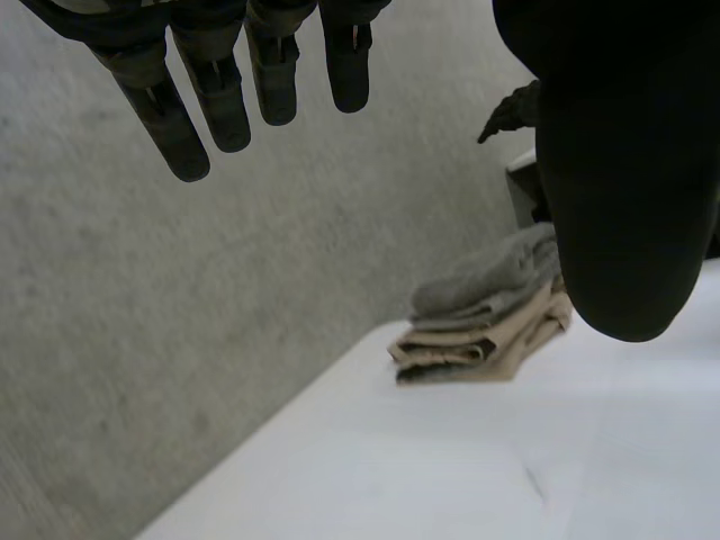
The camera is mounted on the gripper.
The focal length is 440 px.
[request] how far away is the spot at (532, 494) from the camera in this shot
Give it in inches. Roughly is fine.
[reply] About 14 in
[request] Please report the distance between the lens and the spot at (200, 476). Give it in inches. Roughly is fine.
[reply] About 26 in
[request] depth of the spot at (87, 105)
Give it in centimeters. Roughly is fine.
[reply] About 67 cm
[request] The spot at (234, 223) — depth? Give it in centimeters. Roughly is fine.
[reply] About 80 cm
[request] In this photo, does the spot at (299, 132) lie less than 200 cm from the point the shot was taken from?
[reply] Yes
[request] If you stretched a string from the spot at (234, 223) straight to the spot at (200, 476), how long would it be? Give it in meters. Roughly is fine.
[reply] About 0.42 m
